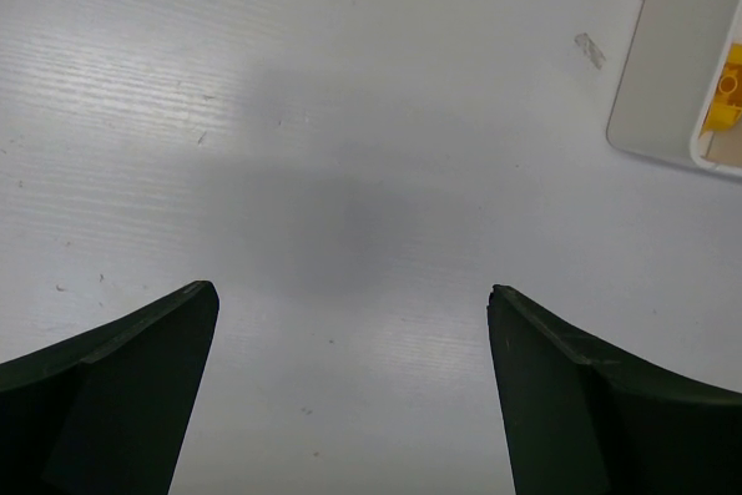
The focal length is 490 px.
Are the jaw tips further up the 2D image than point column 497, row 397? Yes.
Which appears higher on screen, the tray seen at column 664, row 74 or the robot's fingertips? The tray seen at column 664, row 74 is higher in the 2D image.
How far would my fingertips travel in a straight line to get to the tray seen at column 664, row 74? The tray seen at column 664, row 74 sits 28.1 centimetres from the gripper's fingertips.
